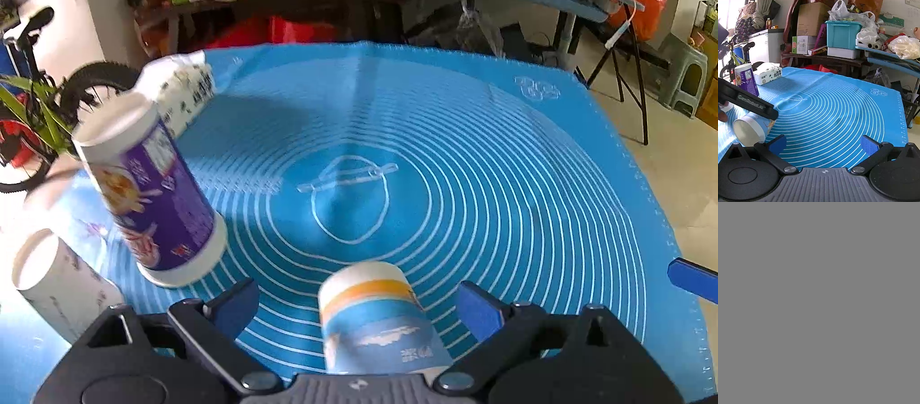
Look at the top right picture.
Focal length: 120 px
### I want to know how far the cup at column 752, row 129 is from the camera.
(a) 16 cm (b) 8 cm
(a)

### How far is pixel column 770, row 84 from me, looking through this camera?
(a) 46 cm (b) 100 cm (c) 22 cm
(a)

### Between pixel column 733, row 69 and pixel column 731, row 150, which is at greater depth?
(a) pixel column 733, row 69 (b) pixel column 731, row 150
(a)

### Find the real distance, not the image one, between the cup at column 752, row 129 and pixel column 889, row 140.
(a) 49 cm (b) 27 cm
(b)

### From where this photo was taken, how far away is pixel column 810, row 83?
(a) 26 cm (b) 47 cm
(b)

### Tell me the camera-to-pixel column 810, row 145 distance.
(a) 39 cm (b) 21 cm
(b)

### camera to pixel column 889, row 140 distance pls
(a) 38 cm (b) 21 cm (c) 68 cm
(b)

